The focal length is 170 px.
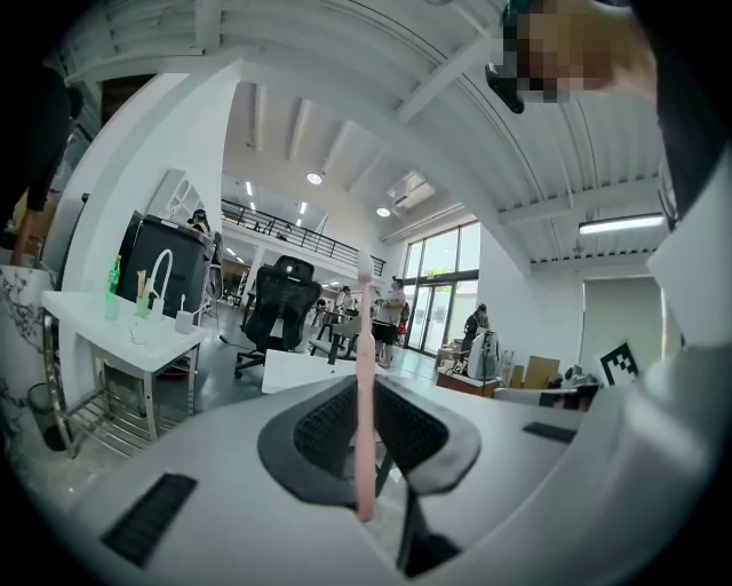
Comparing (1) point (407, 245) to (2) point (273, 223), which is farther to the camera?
(1) point (407, 245)

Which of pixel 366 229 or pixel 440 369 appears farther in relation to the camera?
pixel 366 229

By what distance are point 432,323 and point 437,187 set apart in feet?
14.441

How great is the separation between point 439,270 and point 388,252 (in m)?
2.618

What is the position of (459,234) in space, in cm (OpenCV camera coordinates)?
(309.4, -192.9, 512.5)

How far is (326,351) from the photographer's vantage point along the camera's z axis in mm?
1354

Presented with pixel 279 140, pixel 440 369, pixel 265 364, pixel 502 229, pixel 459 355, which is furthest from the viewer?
pixel 279 140

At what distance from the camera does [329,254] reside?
6.828 meters

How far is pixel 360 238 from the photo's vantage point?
7514 millimetres

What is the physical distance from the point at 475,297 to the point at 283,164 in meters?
8.063

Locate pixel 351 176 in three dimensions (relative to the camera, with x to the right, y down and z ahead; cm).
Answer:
(-52.0, -446.1, 591.5)

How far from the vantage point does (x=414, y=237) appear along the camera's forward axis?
21.440 feet

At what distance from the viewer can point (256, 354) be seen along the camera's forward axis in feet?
4.853

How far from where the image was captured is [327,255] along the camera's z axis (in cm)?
669.6

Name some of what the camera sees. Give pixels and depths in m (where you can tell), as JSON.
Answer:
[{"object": "counter", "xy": [296, 371], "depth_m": 0.690}, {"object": "toothbrush", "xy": [365, 335]}]

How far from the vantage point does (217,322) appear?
2.522 meters

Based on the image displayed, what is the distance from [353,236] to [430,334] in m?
5.112

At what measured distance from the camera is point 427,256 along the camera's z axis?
6214 mm
